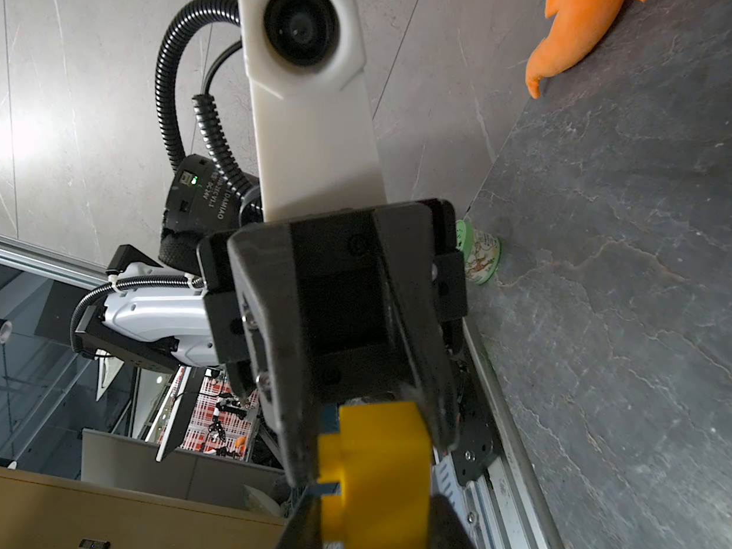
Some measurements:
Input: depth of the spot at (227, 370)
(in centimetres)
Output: The spot at (227, 370) sits about 15.3 cm away.
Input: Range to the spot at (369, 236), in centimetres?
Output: 14.1 cm.
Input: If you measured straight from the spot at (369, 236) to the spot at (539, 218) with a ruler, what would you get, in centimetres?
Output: About 35.1 cm, straight-line.
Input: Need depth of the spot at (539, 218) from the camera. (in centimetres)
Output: Approximately 43.1 cm.
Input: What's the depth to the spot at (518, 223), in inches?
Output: Maybe 18.5 in.
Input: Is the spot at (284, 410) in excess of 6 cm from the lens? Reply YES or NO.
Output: YES.
